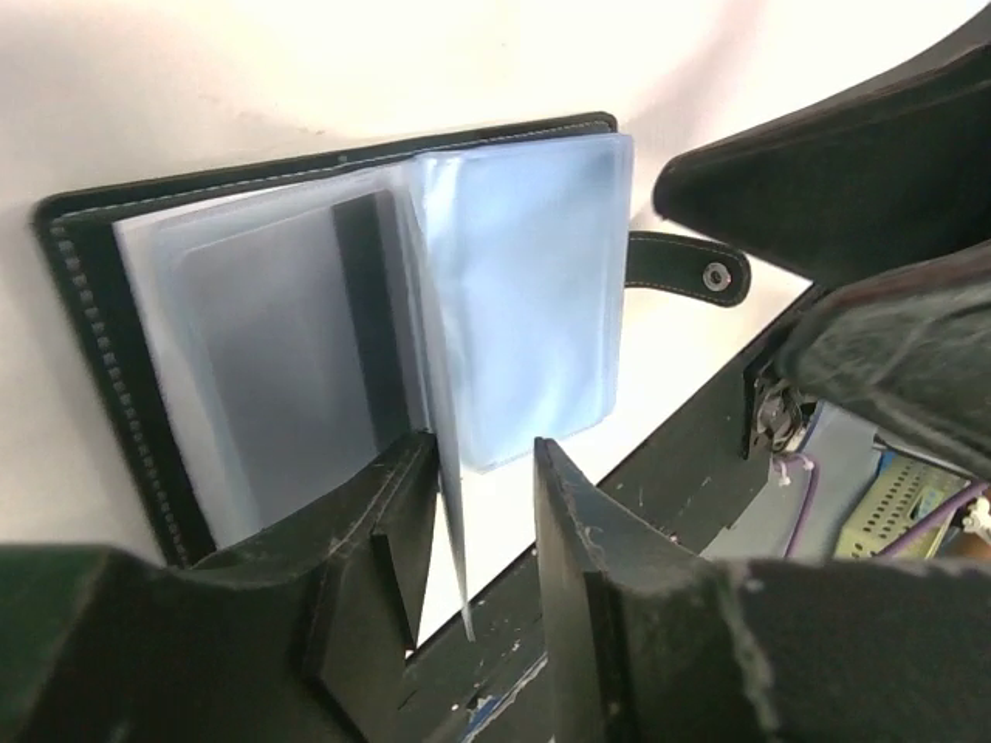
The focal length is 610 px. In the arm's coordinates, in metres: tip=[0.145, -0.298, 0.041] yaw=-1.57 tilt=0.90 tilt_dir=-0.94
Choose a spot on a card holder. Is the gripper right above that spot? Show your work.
Card holder: at (78, 225)
Going straight down, the gripper lands at: (439, 420)
Offset right in the image ≈ -0.067 m
Offset up in the image ≈ 0.057 m
Image right, in the arm's axes = (cos(yaw), sin(yaw)) = (cos(-1.57), sin(-1.57)) = (0.001, -1.000)
Image up, in the arm's axes = (-sin(yaw), cos(yaw)) = (1.000, 0.001)
Move = offset right * image right + offset up * image up = -0.067 * (0.001, -1.000) + 0.057 * (1.000, 0.001) = (0.057, 0.067) m
Target = tip + move = (0.145, -0.298) + (0.057, 0.067) = (0.202, -0.231) m
Length of the move = sqrt(0.057^2 + 0.067^2) = 0.088 m
Lined up (within 0.02 m)? 0.088 >= 0.02, so no
